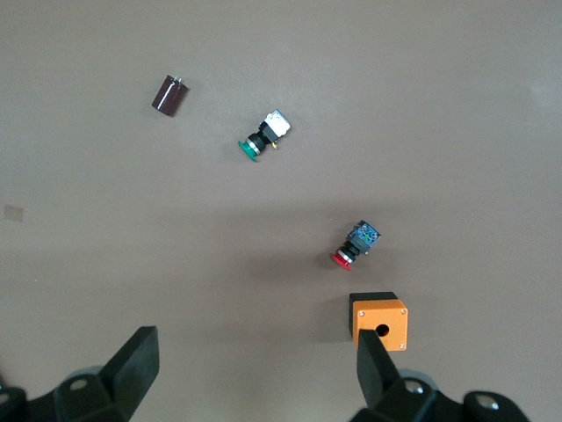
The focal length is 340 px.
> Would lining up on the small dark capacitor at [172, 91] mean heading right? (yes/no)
no
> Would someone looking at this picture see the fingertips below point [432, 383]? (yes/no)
No.
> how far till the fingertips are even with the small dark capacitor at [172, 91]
About 35.1cm along the axis.
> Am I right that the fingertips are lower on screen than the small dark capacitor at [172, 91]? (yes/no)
Yes.
